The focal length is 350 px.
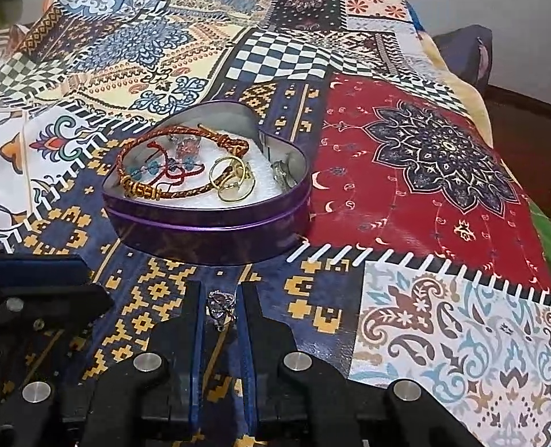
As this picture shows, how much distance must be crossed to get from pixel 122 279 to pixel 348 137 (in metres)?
0.164

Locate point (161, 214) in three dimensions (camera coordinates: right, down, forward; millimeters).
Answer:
(-49, -4, 148)

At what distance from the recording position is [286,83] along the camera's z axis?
0.272m

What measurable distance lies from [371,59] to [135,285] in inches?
17.71

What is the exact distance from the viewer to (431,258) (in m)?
0.160

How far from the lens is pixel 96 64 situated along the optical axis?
30.4cm

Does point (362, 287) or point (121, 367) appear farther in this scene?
point (362, 287)

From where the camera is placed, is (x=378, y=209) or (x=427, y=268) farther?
(x=378, y=209)

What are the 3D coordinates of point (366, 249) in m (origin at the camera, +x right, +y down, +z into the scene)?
(0.044, 0.012, 0.165)

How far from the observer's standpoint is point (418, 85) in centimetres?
37.2

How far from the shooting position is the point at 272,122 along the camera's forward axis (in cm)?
24.3

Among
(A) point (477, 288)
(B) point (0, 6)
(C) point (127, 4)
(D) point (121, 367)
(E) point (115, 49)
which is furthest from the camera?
(B) point (0, 6)

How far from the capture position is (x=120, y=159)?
16.6 cm

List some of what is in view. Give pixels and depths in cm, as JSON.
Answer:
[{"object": "small silver trinket", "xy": [221, 306], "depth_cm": 14.9}]

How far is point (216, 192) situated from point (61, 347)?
106 mm

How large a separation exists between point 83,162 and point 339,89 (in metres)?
0.202

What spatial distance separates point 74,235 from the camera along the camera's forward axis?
6.90 inches

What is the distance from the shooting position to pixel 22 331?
0.100 m
